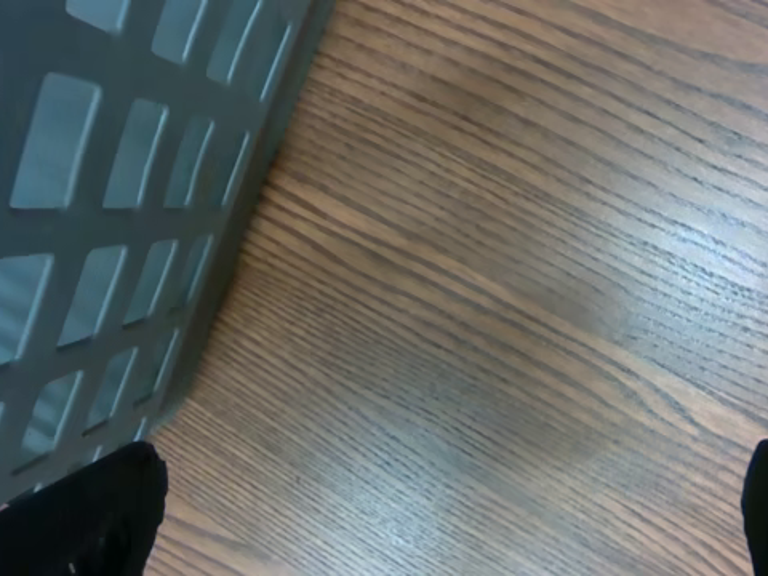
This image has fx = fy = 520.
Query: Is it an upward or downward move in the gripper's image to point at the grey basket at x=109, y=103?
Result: In my own camera frame, to point at the grey basket I have to go up.
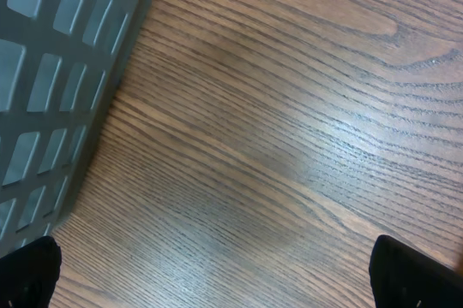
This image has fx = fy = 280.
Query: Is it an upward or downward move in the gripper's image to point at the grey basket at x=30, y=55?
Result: In my own camera frame, to point at the grey basket I have to go up.
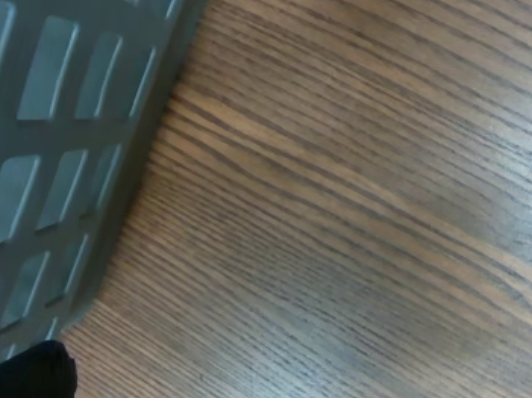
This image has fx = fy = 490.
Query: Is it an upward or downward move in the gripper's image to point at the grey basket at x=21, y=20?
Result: In my own camera frame, to point at the grey basket I have to go up.
